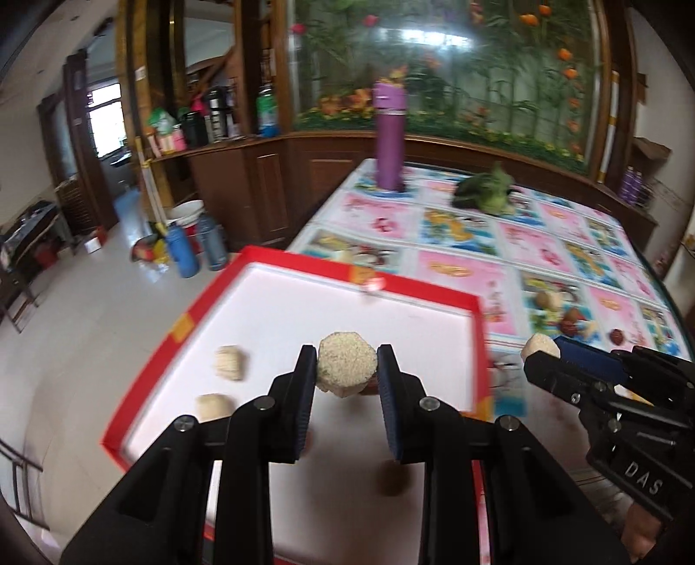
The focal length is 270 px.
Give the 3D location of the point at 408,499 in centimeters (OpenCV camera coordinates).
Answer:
(4.2, 13.9, 13.1)

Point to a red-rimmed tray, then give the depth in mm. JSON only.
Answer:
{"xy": [278, 260], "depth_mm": 292}

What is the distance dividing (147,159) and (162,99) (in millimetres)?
459

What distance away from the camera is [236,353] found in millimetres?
193

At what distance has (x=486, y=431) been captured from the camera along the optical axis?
0.217ft

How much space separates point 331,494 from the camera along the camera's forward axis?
5.29 inches

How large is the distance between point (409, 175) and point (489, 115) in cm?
93.6

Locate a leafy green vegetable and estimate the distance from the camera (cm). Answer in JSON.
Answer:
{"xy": [484, 193], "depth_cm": 42.2}

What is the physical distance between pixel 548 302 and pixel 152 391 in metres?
0.427

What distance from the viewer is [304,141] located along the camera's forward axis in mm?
1258

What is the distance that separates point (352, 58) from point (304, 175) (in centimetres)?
72.4

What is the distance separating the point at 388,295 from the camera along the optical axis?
275 millimetres

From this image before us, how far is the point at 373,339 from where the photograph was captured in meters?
0.236

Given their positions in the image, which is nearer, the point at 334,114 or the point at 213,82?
the point at 334,114

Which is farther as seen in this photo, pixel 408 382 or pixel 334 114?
pixel 334 114

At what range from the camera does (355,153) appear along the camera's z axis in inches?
48.86

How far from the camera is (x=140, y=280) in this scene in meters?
1.506

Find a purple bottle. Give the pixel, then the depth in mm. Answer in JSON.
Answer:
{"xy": [389, 137], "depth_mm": 453}

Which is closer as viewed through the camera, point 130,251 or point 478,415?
point 478,415

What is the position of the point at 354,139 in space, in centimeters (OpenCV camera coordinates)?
(5.0, -73.3, 119.3)
